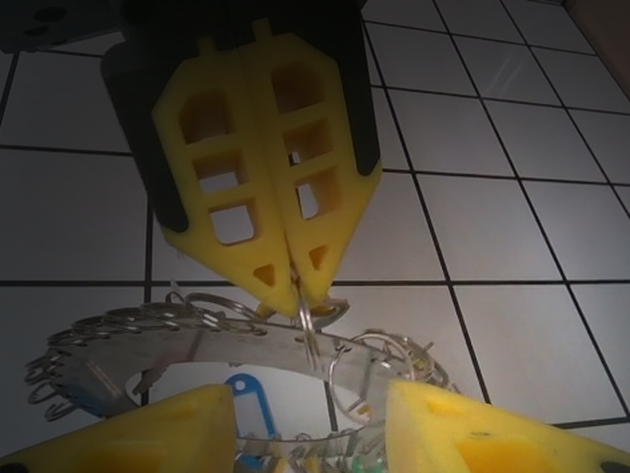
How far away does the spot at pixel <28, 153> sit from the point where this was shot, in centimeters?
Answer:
33.3 cm.
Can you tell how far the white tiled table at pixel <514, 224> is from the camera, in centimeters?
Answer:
41.8 cm.
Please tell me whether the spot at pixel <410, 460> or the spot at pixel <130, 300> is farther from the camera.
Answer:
The spot at pixel <130, 300>.
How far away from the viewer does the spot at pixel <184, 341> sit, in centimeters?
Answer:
13.6 cm.
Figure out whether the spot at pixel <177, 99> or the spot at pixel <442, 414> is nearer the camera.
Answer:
The spot at pixel <442, 414>.
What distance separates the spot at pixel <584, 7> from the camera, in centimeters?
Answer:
69.5 cm.
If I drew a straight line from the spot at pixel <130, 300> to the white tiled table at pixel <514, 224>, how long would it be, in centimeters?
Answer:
29.1 cm.
